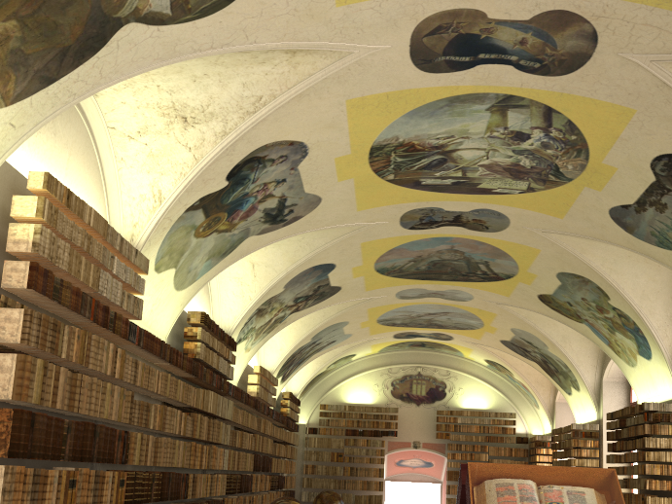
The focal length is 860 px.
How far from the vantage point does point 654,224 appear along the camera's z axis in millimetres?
15765

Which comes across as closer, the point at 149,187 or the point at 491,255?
the point at 149,187

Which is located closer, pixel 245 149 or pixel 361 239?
pixel 245 149

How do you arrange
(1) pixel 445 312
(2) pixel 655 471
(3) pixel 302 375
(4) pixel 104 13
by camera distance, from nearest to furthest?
(4) pixel 104 13 < (2) pixel 655 471 < (1) pixel 445 312 < (3) pixel 302 375

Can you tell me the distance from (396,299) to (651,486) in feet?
34.3

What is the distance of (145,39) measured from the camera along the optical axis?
9.37 m

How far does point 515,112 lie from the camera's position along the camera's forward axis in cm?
1349

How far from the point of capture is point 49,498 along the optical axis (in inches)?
368

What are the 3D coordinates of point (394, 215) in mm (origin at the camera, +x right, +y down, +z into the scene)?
(1262, -781, 18660)

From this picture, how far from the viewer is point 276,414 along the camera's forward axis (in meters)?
28.2

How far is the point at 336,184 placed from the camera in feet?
52.7

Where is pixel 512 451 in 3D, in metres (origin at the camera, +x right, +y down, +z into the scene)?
(7.51, 8.47, 35.88)

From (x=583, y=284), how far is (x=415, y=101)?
9.62 metres

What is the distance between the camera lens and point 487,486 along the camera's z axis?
692 cm

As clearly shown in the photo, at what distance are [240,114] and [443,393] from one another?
27185mm

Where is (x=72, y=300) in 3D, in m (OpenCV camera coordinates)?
(-3.02, 0.56, 9.98)

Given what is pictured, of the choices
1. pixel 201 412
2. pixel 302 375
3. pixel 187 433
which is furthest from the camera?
pixel 302 375

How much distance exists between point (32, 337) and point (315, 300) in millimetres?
15486

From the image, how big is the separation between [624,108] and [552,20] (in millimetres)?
2409

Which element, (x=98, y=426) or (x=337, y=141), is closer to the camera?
(x=98, y=426)

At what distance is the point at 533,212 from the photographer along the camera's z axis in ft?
58.4

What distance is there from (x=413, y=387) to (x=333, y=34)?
28.3 meters

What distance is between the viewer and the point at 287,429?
33758 mm
